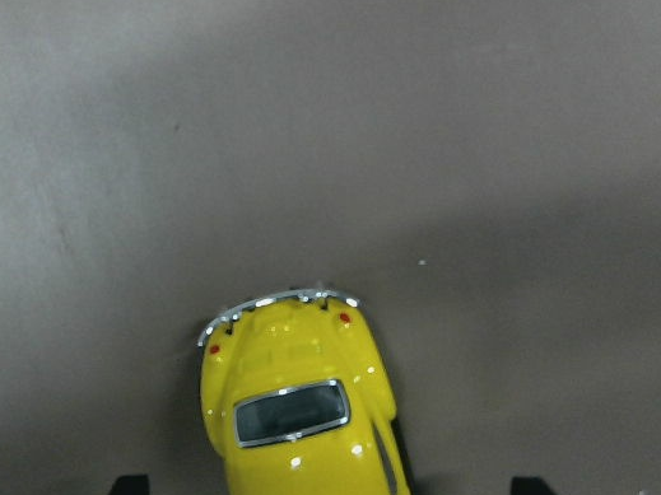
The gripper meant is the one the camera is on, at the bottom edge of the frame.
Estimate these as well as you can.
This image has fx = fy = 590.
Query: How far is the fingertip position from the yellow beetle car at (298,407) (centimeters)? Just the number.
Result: 4.2
